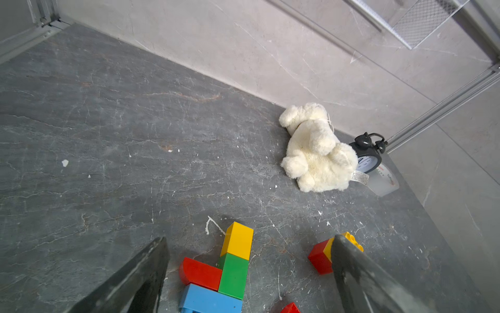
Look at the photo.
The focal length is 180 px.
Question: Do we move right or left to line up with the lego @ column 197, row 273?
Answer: Left

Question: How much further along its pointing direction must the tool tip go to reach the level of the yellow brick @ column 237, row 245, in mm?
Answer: 91mm

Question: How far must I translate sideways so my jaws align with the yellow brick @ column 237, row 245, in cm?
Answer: Left by 1.7cm

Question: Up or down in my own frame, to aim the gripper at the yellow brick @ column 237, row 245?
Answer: Down

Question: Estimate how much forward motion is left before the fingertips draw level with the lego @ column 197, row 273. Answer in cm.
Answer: 5.4cm

